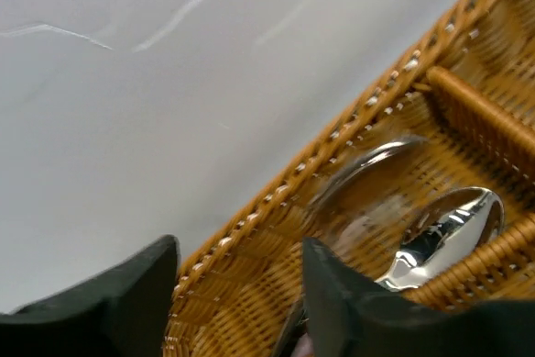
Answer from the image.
Sideways, where's the wicker tray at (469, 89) compared to the fingertips? [centimetres]
10.5 centimetres to the right
How far to go forward till I'm level with the wicker tray? [centimetres]
6.3 centimetres
